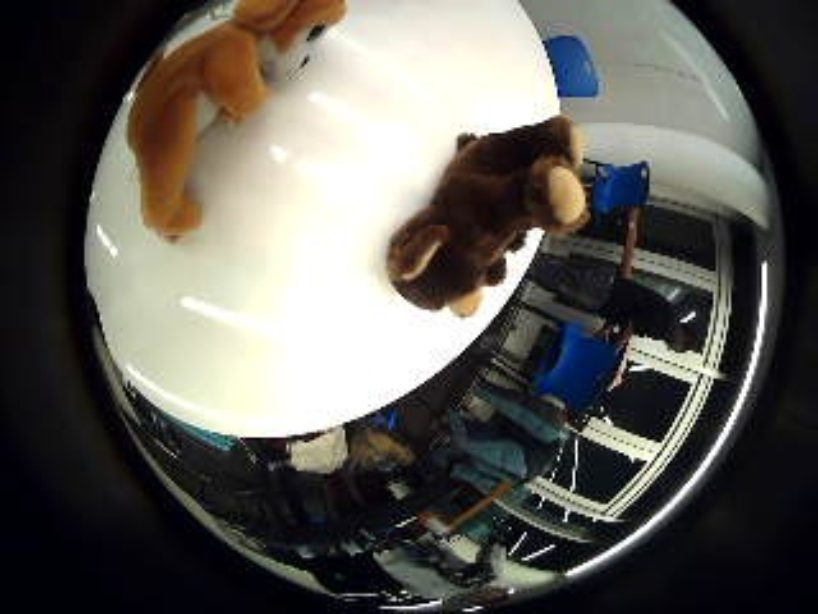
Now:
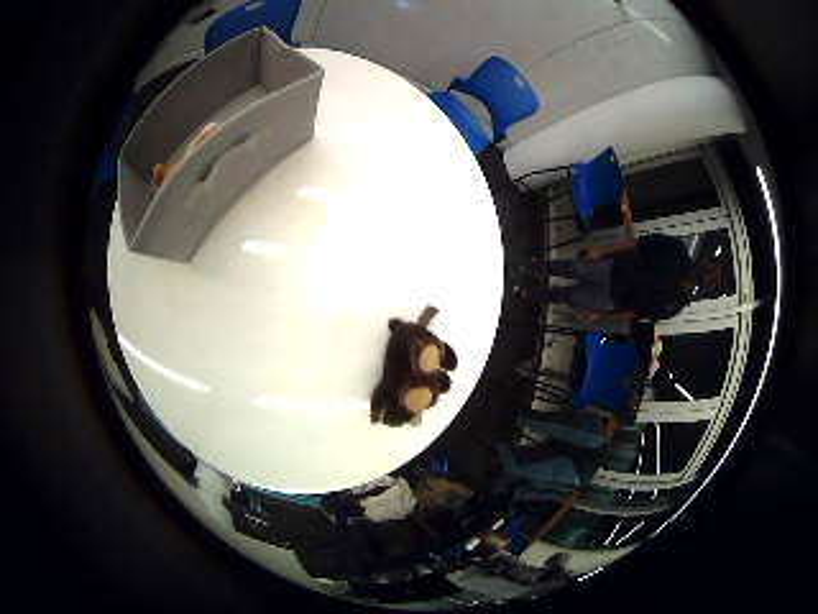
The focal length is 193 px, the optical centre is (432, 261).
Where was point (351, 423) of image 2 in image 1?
[328, 287]
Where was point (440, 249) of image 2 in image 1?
[525, 114]
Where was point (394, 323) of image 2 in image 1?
[473, 136]
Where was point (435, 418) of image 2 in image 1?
[454, 332]
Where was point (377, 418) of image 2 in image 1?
[414, 259]
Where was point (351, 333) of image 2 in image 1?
[408, 110]
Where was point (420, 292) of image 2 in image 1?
hidden
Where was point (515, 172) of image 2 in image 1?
hidden
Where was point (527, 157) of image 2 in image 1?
hidden
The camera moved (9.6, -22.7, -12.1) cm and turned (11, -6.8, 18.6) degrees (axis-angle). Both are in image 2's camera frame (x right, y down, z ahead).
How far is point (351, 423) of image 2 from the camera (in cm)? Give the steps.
In image 1: (328, 287)
Lens distortion: too large to triangulate
Estimated depth ≈ 27.4 cm
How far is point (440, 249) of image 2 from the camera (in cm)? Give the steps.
In image 1: (525, 114)
Lens distortion: too large to triangulate
Estimated depth ≈ 42.3 cm
